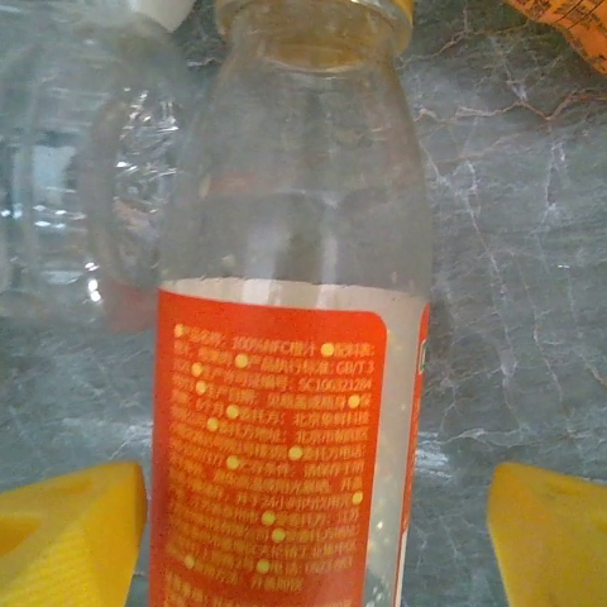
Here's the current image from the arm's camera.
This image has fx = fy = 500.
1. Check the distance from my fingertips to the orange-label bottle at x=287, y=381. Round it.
1 in
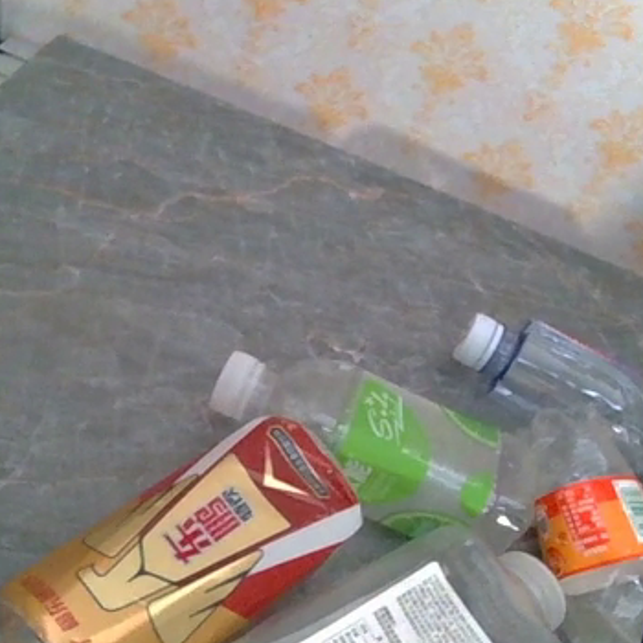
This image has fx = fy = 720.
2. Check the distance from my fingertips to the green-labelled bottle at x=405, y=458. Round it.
10 in
